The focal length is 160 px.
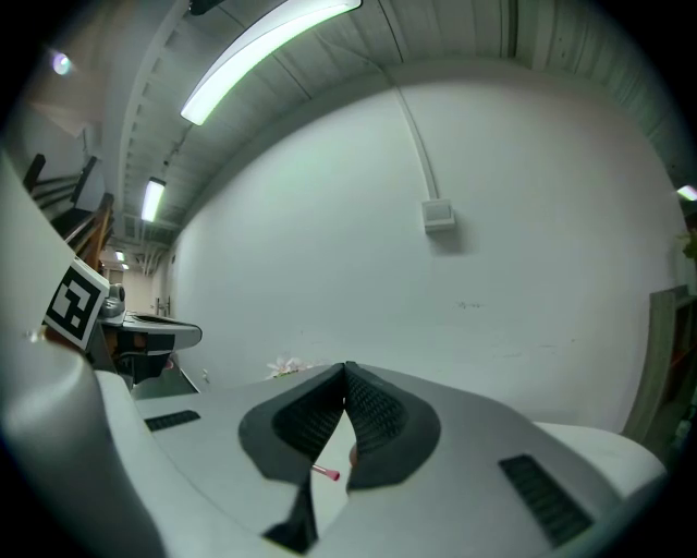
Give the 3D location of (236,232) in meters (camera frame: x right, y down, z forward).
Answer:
(-0.721, -0.306, 0.929)

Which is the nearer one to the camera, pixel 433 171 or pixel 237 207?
pixel 433 171

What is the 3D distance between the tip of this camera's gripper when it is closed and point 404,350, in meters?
0.41

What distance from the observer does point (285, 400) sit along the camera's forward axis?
0.206 feet

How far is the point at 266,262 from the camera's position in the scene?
75.2 centimetres

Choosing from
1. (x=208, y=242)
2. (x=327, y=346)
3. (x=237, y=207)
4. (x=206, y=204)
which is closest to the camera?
(x=327, y=346)

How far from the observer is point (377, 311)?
1.638 ft

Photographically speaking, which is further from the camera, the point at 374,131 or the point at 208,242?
the point at 208,242

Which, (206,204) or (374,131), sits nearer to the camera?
(374,131)

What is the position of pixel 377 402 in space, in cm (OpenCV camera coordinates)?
(1.5, 6.5, 7.4)

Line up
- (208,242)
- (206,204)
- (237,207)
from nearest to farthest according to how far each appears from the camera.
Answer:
1. (237,207)
2. (208,242)
3. (206,204)

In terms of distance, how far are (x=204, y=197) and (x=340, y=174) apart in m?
1.95

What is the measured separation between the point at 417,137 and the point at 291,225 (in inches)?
25.00

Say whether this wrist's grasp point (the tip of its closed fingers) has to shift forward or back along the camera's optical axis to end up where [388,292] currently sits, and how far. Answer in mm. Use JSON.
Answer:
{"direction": "forward", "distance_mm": 384}

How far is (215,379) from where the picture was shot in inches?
37.37

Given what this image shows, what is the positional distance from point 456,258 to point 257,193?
1095mm

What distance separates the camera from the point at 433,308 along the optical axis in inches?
16.86

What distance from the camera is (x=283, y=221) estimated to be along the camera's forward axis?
28.70 inches

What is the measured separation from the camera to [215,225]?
1137mm

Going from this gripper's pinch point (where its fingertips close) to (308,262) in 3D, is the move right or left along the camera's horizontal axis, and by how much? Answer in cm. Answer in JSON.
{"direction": "left", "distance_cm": 14.8}

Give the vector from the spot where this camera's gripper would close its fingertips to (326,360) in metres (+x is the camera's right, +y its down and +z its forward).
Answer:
(-0.072, 0.238, 0.451)

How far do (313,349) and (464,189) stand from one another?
75.4 cm

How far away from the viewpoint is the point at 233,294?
2.847 ft

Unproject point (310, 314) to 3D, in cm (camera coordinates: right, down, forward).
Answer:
(-14.0, 13.1, 60.6)

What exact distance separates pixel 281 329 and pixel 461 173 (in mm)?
894

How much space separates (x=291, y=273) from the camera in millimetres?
670

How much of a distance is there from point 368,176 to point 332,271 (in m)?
0.39
